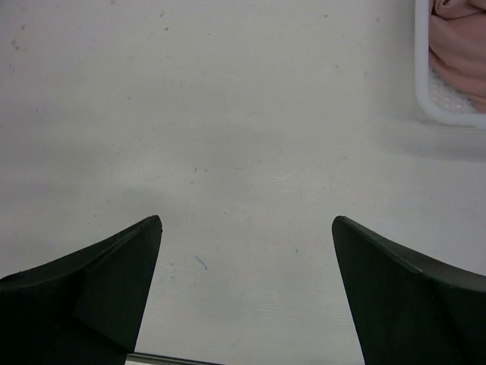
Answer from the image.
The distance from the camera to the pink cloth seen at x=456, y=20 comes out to 0.39m.
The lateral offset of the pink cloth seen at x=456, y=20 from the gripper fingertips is 0.27m right.
